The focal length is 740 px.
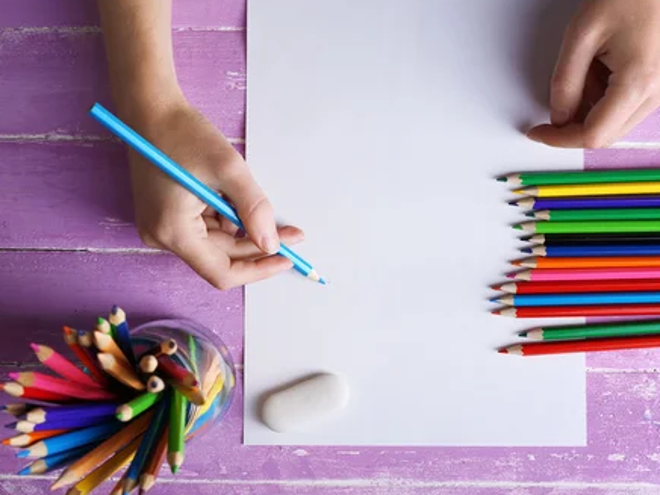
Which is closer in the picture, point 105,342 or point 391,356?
point 105,342

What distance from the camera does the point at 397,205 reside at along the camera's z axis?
2.09 feet

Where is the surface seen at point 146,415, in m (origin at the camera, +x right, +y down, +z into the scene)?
(-0.13, 0.12, 0.52)

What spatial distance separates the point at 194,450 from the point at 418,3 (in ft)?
1.44

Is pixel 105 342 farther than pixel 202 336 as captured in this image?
No

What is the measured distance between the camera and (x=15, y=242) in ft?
2.21

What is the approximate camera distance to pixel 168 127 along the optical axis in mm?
585

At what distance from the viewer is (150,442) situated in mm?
504

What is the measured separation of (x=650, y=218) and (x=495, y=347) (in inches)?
6.7

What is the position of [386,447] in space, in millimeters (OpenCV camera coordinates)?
(50, 176, 649)

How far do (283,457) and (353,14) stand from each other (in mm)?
394

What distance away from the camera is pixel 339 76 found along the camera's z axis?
0.64 m

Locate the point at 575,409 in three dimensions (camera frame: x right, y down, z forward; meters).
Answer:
(0.22, 0.14, 0.64)

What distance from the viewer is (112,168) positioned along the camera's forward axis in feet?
2.17

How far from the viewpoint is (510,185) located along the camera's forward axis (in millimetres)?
628

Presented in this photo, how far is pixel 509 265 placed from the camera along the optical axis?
0.63 metres

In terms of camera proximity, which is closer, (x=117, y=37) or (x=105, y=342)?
(x=105, y=342)

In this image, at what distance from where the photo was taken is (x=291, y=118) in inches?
25.3

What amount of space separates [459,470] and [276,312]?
21 centimetres

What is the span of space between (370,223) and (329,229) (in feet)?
0.12

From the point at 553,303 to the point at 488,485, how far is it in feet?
0.56
